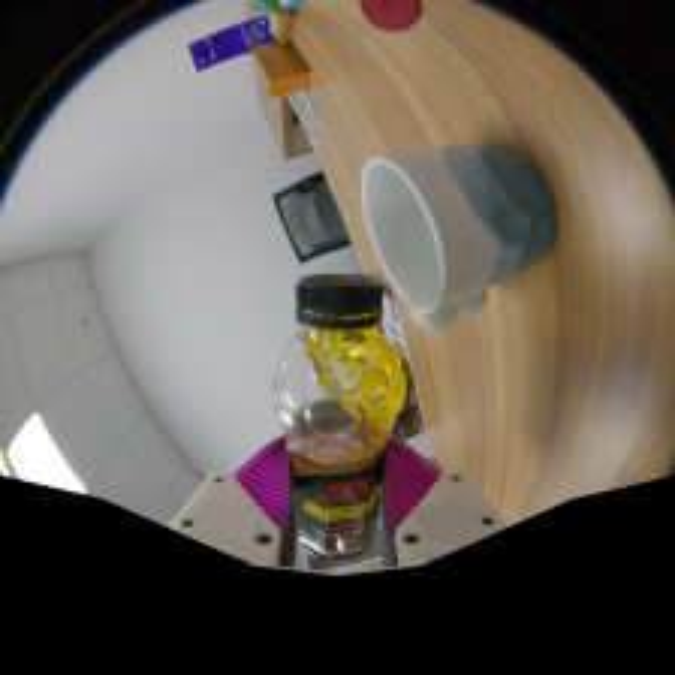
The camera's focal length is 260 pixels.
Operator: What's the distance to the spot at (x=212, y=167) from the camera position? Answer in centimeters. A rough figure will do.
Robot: approx. 138 cm
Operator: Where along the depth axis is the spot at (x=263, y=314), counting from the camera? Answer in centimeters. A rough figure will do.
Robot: approx. 172 cm
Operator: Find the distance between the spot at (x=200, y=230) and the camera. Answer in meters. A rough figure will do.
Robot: approx. 1.50 m
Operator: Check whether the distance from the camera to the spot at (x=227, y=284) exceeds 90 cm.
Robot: yes
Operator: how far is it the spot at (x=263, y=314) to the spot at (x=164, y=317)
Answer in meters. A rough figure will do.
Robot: approx. 0.79 m
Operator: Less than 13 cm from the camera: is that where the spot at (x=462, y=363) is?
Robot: no
